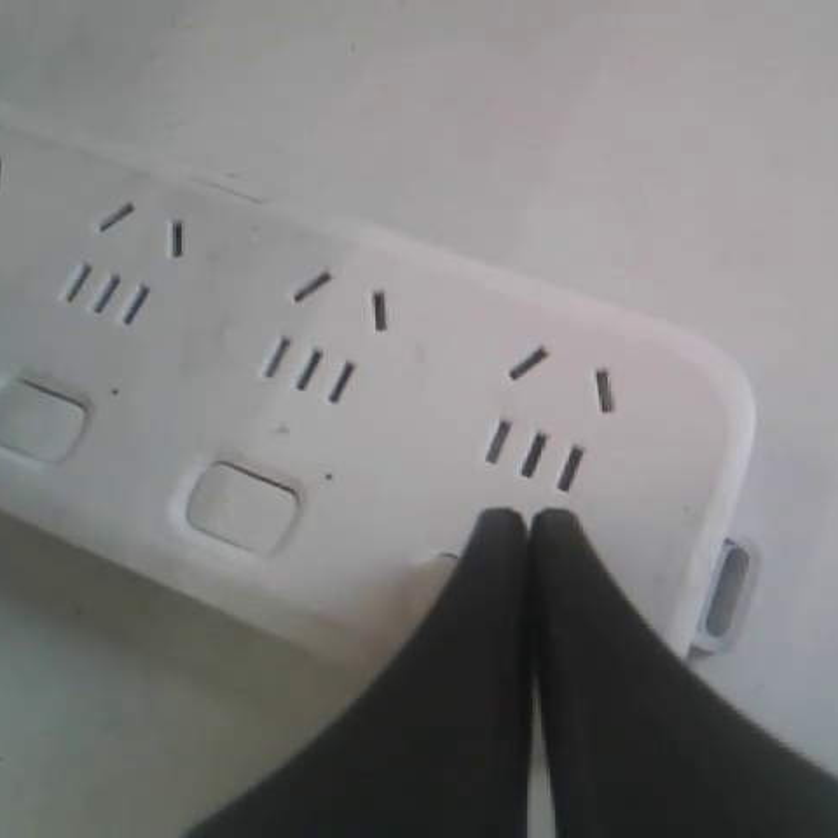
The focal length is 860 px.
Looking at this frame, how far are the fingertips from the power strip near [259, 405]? Approx. 4.8 centimetres.
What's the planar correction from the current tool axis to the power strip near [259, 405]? 3.7 centimetres left, then 2.3 centimetres up.
